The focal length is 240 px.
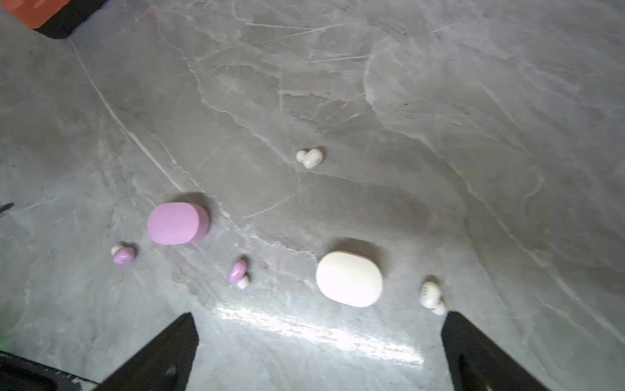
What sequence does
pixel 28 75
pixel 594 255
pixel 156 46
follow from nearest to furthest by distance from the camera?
pixel 594 255, pixel 156 46, pixel 28 75

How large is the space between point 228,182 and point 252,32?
171 millimetres

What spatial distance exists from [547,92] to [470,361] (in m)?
0.274

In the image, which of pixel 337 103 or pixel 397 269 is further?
pixel 337 103

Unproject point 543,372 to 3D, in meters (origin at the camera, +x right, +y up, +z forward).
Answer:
(0.197, -0.140, 0.210)

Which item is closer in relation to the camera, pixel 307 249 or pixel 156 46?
pixel 307 249

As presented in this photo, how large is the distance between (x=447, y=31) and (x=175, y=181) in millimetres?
336

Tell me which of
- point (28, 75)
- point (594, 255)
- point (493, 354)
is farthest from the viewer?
point (28, 75)

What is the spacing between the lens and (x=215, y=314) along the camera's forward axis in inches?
10.43

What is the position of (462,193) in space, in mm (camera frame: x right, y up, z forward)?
(144, 2, 234)

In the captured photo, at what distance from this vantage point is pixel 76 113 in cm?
32.4

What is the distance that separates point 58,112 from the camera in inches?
12.96

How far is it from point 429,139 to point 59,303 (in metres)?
0.455

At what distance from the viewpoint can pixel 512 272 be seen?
220 mm

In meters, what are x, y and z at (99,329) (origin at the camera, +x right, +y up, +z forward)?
(-0.242, -0.142, 0.287)

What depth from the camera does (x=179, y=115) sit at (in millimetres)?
296

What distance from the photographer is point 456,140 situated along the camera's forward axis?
23.9cm

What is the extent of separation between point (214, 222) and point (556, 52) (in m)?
0.383

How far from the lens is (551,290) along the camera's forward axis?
0.214m

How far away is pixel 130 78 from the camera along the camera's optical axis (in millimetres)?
314

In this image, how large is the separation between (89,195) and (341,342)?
0.336 m

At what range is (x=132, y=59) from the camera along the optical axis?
316 mm

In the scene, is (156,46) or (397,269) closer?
(397,269)
